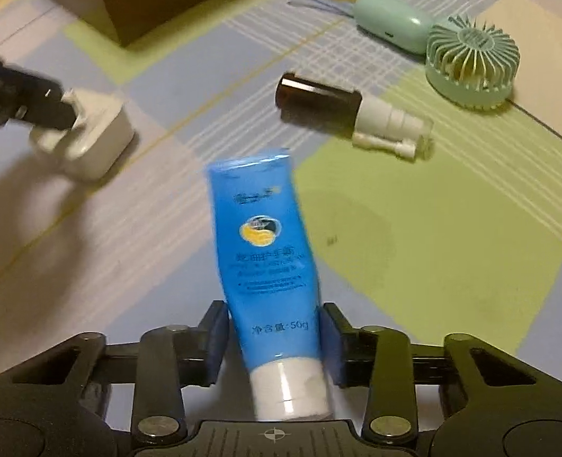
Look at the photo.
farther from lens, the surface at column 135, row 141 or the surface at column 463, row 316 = surface at column 135, row 141
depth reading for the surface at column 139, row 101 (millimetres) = 249
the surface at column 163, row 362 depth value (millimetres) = 80
